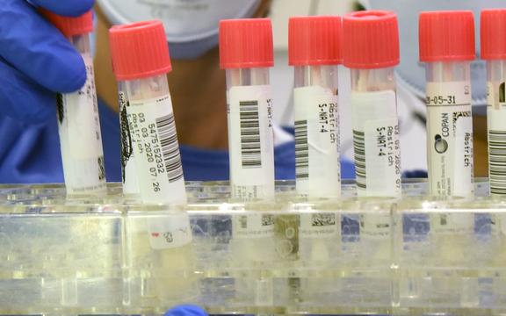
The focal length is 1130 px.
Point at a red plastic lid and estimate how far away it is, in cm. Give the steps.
Pixel: (139, 50)
Edge pixels: (111, 46), (169, 55)
Span in the image = sqrt((169 - 111)**2 + (55 - 46)**2) = 59 px
Actual span ~ 1.9 cm
Distance from the camera = focal length * actual span / span in the image = 1130 * 1.9 / 59 = 36.4 cm
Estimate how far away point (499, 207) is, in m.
0.370
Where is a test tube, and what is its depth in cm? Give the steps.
Pixel: (154, 160)
Edge pixels: (135, 23), (172, 305)
Span in the image = sqrt((172 - 135)**2 + (305 - 23)**2) = 284 px
Actual span ~ 9.5 cm
Distance from the camera = focal length * actual span / span in the image = 1130 * 9.5 / 284 = 37.8 cm
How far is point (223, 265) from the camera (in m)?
0.376
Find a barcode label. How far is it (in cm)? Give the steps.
Pixel: (250, 142)
Edge pixels: (249, 86), (252, 199)
Span in the image = sqrt((252 - 249)**2 + (199 - 86)**2) = 113 px
Actual span ~ 3.9 cm
Distance from the camera = focal length * actual span / span in the image = 1130 * 3.9 / 113 = 39.0 cm
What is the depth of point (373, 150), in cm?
37.3
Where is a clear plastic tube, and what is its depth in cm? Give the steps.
Pixel: (82, 132)
Edge pixels: (78, 35), (83, 193)
Span in the image = sqrt((83 - 78)**2 + (193 - 35)**2) = 158 px
Actual span ~ 5.6 cm
Distance from the camera = focal length * actual span / span in the image = 1130 * 5.6 / 158 = 40.1 cm
